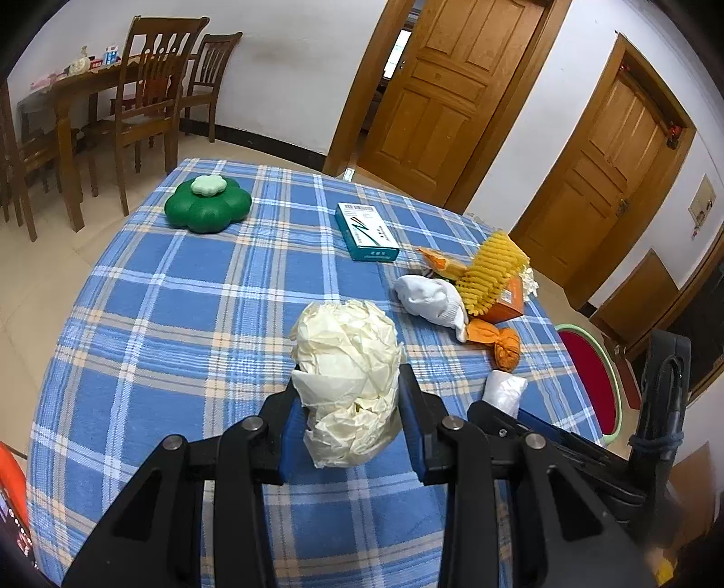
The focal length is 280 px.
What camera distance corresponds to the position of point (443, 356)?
236 mm

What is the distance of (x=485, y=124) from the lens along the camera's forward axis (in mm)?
1427

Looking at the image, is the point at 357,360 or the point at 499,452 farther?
the point at 357,360

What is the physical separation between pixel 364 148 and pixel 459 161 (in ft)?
2.50

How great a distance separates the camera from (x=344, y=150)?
5.624 ft

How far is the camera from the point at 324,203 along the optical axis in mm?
352

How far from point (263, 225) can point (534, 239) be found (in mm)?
2192

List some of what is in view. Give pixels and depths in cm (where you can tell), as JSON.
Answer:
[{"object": "orange box", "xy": [509, 303], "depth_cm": 24.5}, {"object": "white sock", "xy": [430, 299], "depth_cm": 22.1}, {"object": "blue plaid tablecloth", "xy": [181, 326], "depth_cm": 17.3}, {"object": "teal-and-white box", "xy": [367, 231], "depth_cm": 29.6}, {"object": "clear plastic bag", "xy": [505, 389]}, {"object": "yellow foam net", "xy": [491, 272]}]

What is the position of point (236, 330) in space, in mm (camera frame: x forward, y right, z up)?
(189, -89, -23)

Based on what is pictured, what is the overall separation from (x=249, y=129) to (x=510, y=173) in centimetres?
183.9

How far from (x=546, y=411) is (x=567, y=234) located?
7.174 ft

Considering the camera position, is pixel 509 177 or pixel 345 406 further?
pixel 509 177

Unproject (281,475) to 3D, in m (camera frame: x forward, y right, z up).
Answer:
(0.061, -0.021, -0.047)

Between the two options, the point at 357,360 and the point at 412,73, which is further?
the point at 412,73

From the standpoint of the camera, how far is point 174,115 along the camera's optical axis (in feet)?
2.97

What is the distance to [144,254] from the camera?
0.20m

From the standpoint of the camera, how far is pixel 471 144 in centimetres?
156.0

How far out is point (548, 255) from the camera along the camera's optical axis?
6.179 feet
